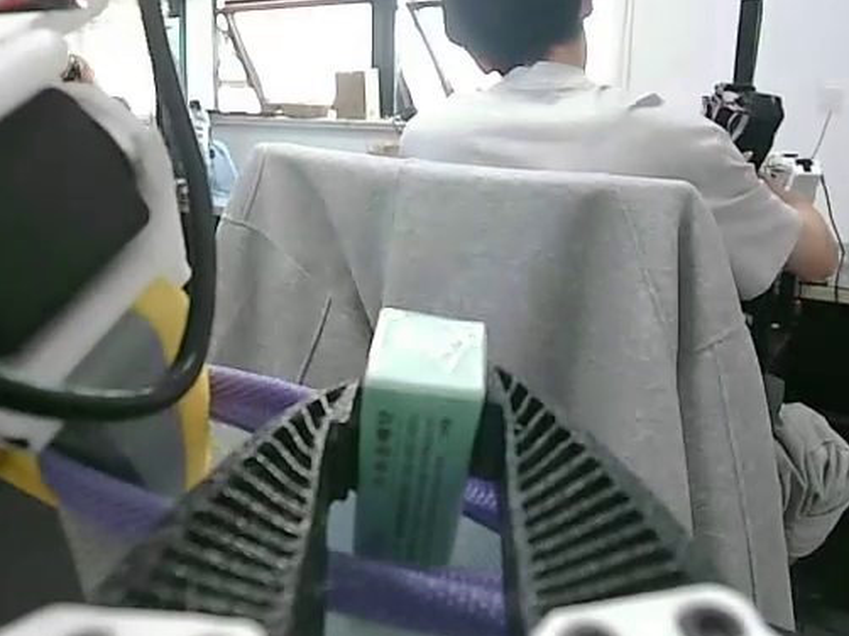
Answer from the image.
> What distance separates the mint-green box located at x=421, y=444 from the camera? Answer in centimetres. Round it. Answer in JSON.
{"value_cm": 13}
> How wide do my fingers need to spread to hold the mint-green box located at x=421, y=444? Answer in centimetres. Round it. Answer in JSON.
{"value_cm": 2}
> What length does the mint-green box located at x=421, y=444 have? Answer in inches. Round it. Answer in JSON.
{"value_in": 2}
